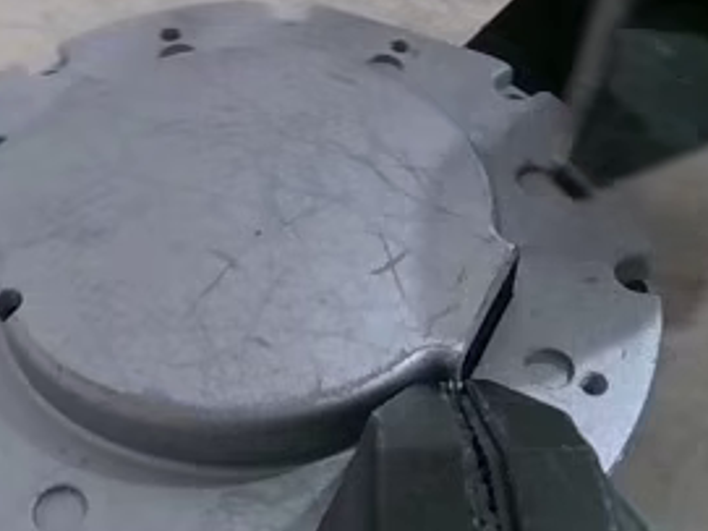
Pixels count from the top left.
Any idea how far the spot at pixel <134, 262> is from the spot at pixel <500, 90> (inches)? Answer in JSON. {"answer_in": 2.3}
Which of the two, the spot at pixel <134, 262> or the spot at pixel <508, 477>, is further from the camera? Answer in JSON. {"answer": "spot at pixel <134, 262>"}
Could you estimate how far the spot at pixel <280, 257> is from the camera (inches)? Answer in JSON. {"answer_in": 4.4}
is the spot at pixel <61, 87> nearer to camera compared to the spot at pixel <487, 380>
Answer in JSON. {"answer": false}
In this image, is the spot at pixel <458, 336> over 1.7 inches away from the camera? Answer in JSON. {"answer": true}
